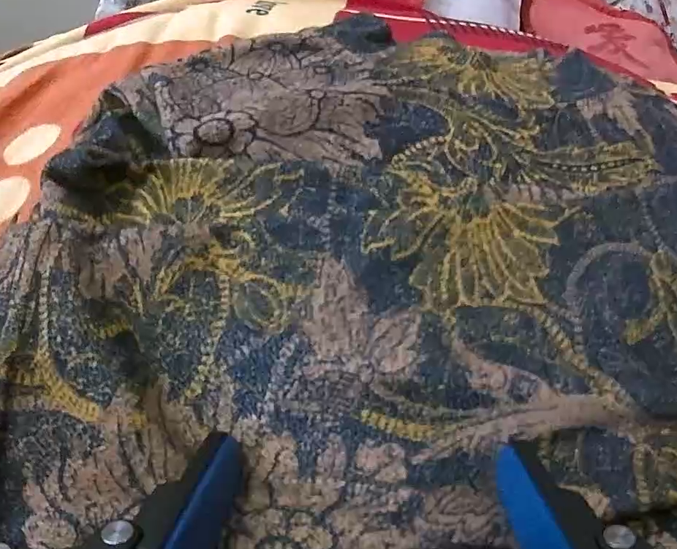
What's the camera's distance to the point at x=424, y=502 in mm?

95

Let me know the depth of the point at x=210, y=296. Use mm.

136

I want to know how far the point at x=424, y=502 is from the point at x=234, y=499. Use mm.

46

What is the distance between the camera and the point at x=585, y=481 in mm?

95

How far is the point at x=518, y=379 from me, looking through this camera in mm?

117

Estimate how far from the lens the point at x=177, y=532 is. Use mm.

69

